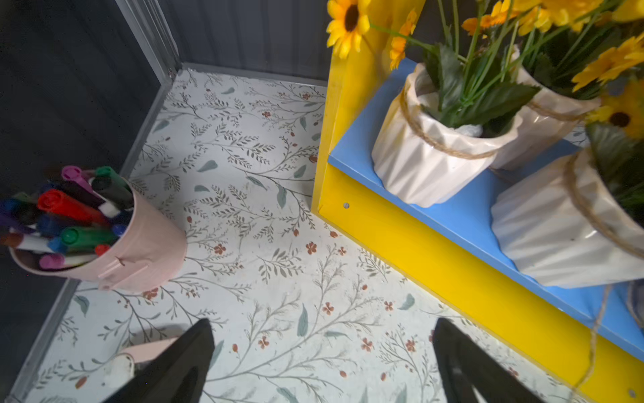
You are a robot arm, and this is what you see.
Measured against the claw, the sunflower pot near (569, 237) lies right.
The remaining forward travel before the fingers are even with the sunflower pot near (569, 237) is 2.5 inches.
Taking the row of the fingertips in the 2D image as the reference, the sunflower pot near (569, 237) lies above it.
